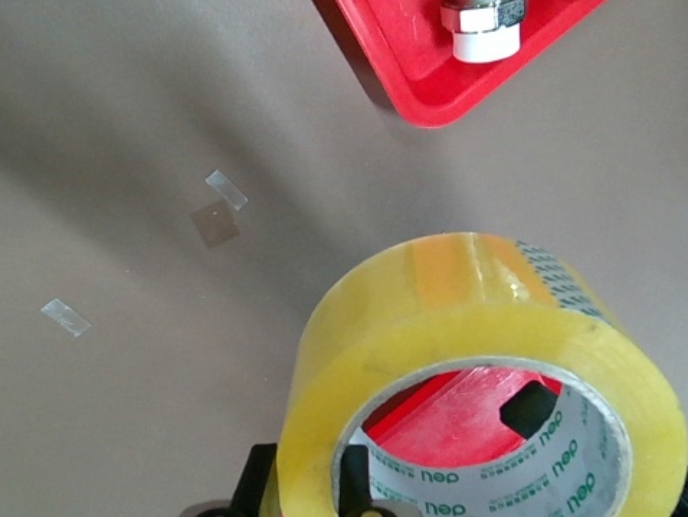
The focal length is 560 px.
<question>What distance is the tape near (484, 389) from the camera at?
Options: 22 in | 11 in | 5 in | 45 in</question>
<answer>22 in</answer>
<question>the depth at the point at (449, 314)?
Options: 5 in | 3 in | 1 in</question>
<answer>5 in</answer>
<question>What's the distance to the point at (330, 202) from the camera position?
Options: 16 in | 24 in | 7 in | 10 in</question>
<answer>16 in</answer>
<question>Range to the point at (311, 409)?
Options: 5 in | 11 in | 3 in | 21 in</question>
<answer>5 in</answer>
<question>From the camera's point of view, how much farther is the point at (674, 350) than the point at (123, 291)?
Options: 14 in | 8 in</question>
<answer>14 in</answer>
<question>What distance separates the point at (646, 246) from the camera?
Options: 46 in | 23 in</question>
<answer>23 in</answer>
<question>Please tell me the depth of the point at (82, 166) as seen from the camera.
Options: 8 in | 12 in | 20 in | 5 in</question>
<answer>12 in</answer>
